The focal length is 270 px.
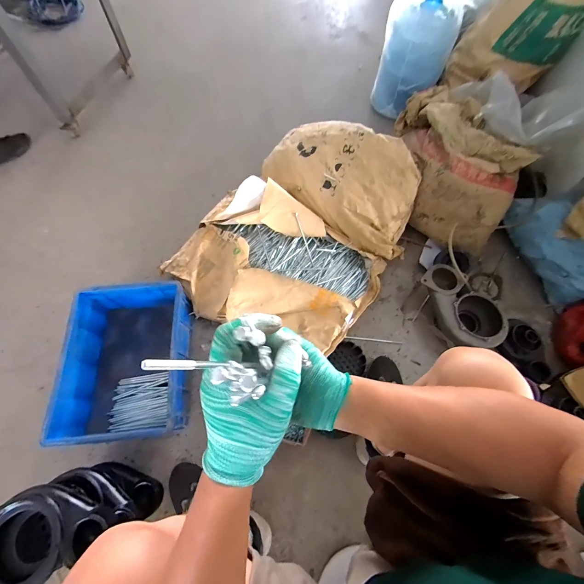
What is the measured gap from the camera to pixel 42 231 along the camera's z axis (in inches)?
39.51

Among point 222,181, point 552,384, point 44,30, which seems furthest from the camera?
point 44,30

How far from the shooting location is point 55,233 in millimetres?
1005

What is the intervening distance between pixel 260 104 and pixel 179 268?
795 mm

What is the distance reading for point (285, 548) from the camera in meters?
0.658

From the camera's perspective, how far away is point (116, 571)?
0.264 metres

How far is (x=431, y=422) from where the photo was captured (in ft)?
0.963

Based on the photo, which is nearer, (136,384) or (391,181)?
(136,384)

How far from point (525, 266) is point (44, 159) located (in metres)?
1.980

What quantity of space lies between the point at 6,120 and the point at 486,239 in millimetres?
2038

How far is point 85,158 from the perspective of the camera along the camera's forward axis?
1.194m

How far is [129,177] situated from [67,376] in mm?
882

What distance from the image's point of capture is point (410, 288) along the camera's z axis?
99.4 centimetres

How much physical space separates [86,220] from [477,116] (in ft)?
4.723

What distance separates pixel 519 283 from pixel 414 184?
555mm

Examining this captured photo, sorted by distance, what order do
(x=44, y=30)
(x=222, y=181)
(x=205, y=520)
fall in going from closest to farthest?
(x=205, y=520) → (x=222, y=181) → (x=44, y=30)

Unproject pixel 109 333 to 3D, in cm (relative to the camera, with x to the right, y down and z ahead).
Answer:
(-57.6, 13.1, 85.7)

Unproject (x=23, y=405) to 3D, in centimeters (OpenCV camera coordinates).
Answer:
(-73.6, 31.1, 74.6)

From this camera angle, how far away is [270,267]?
0.920 metres

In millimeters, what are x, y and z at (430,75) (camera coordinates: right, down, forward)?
(602, -945, 1186)

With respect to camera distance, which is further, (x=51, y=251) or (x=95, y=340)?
(x=51, y=251)

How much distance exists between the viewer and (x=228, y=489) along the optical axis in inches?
9.04

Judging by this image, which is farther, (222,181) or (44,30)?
(44,30)
